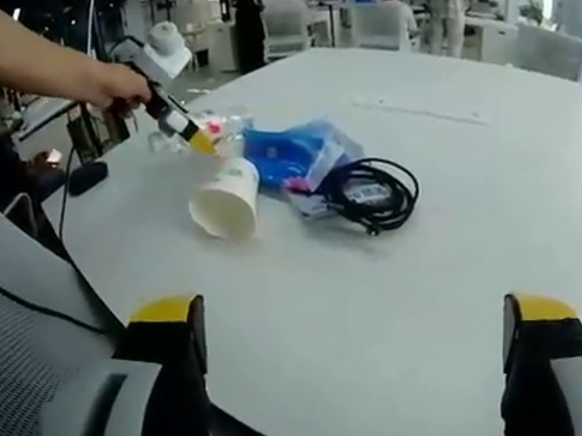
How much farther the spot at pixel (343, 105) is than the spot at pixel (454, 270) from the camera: 0.341 metres.
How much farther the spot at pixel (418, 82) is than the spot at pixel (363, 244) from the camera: 0.364 metres.
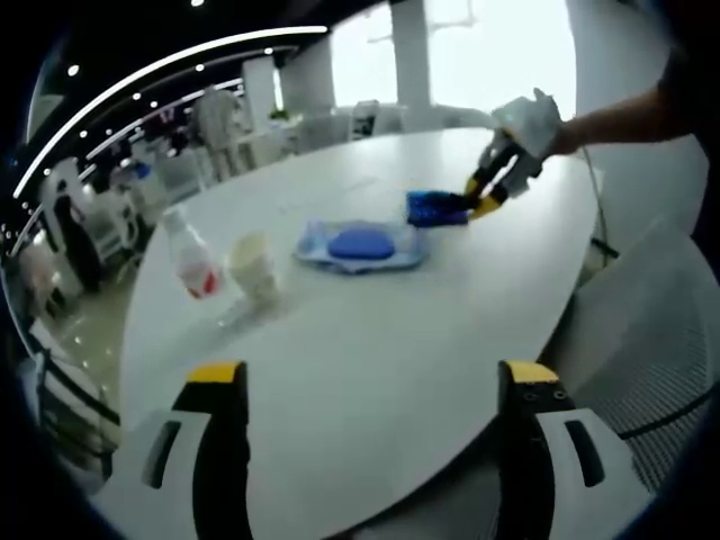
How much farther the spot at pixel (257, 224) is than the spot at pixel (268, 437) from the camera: 0.338 metres.
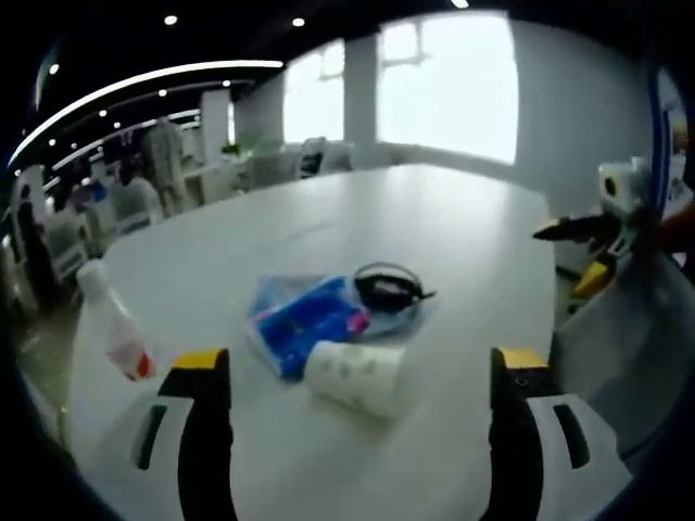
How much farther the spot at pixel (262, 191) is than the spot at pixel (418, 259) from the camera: 0.347 metres.
